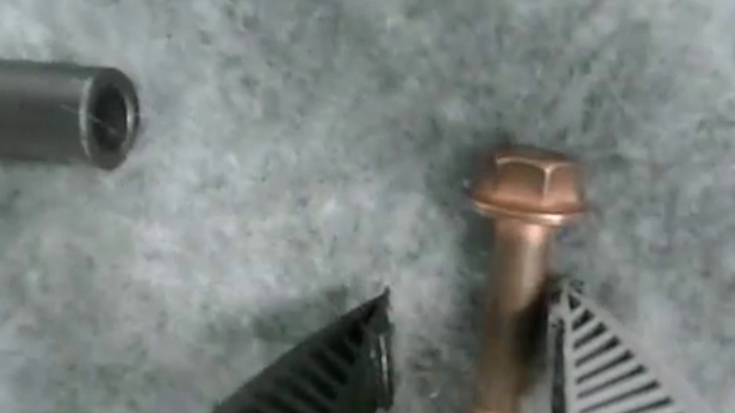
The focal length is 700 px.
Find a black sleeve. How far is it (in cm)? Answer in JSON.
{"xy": [28, 109], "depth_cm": 12.1}
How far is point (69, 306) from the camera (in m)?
0.14
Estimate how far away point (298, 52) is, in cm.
12.4
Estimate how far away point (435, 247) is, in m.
0.13
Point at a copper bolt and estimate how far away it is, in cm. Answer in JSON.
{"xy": [513, 307], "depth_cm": 11.8}
